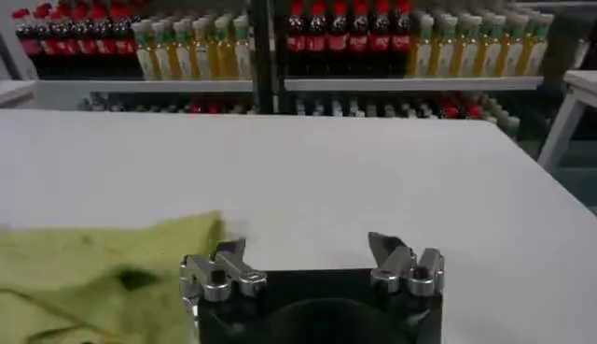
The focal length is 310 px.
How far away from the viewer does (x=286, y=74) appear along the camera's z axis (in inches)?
43.48

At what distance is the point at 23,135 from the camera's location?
0.585 metres

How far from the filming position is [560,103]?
101.3 centimetres

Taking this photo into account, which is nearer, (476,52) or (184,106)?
(476,52)

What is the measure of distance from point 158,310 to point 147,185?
0.719 feet

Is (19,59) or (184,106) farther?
(19,59)

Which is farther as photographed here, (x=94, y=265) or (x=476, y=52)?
(x=476, y=52)

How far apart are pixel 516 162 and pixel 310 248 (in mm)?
368

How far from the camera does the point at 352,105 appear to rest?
1251mm

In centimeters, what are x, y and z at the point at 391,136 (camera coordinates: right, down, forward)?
(16.1, -7.6, 55.9)

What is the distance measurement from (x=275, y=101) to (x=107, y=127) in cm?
57.2

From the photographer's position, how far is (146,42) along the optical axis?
3.603ft

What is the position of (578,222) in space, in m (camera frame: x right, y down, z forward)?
(0.323, 0.051, 0.357)

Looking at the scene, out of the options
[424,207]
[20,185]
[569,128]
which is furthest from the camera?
[569,128]

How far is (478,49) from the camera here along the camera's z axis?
1.026 meters

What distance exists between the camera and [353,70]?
1.105 meters

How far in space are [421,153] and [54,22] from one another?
4.336 feet

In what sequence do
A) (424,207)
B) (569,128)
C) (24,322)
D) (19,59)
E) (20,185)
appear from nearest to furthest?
(24,322), (424,207), (20,185), (569,128), (19,59)

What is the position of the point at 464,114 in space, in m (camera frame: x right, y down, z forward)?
(0.602, -0.236, 1.143)

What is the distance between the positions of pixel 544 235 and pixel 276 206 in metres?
0.307

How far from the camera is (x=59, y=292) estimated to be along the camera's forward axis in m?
0.266

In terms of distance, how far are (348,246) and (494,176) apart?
265 mm

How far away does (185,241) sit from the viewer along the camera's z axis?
322 millimetres
